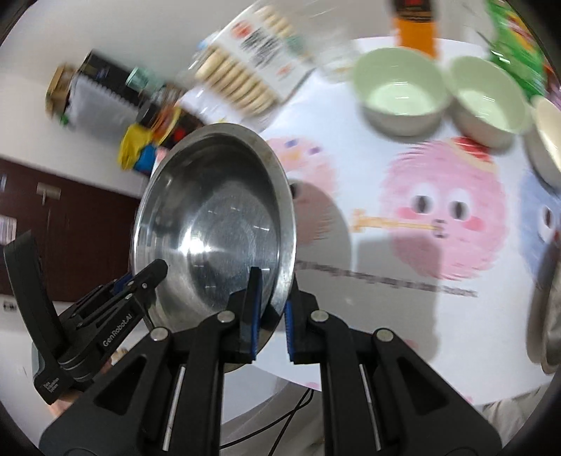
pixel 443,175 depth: 16 centimeters
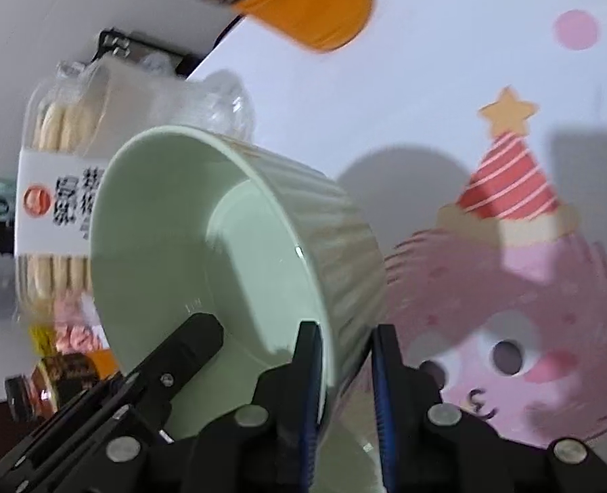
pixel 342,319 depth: 10 centimeters
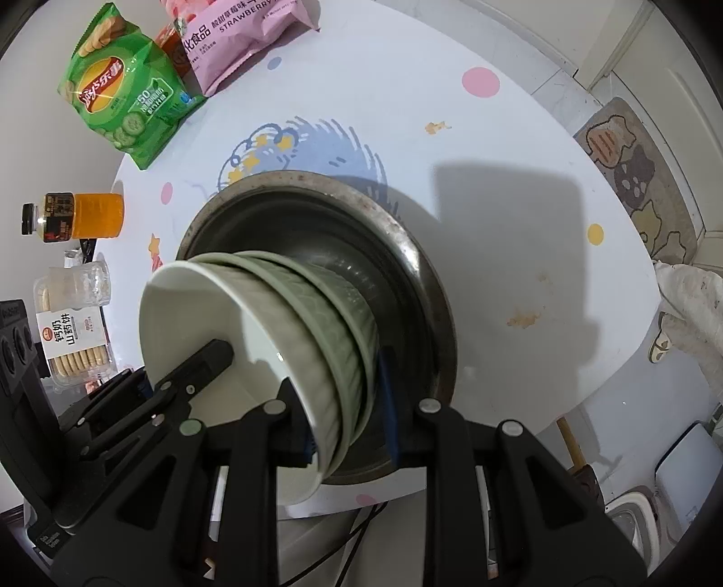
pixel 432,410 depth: 7 centimeters
